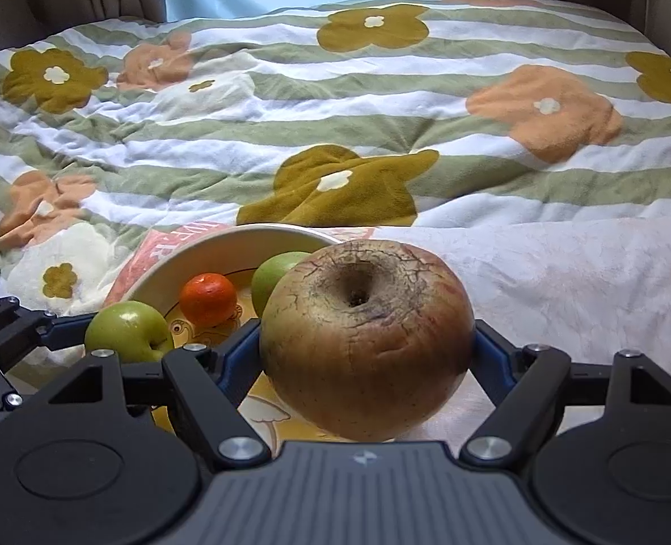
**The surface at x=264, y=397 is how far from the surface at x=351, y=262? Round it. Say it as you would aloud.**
sixteen centimetres

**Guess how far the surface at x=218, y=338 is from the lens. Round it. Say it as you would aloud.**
twenty-eight centimetres

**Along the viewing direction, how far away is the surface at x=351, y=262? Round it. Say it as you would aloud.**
thirteen centimetres

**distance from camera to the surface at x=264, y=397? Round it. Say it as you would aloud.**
twenty-five centimetres

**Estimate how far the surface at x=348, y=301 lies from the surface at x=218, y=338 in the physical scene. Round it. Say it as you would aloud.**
nineteen centimetres

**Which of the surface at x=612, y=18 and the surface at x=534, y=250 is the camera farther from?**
the surface at x=612, y=18

